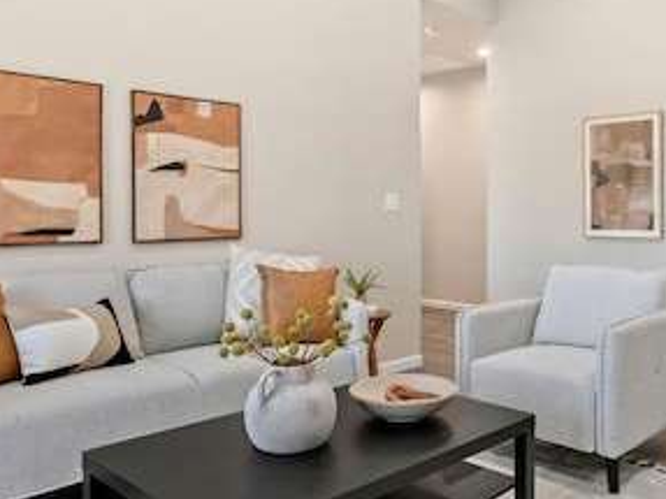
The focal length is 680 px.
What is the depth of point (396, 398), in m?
2.225
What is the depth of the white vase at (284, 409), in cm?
196.9
